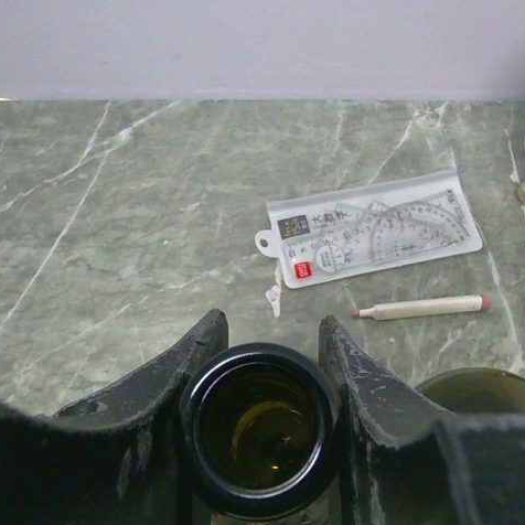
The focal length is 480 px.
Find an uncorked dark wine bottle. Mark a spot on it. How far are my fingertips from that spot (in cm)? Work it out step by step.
Where the fingertips would meet: pixel (276, 323), depth ≈ 14.9 cm
Uncorked dark wine bottle: pixel (257, 407), depth ≈ 10.6 cm
Ahead = object depth − fingertip depth = 10.6 − 14.9 = -4.3 cm
Right of the fingertips ≈ -0.3 cm
Down from the fingertips ≈ 1.4 cm
Straight-line distance = √(ahead² + right² + down²) = √((-4.3)² + (-0.3)² + 1.4²) = 4.5 cm
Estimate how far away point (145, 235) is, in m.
0.41
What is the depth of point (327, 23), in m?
0.40
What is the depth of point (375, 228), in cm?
41.3
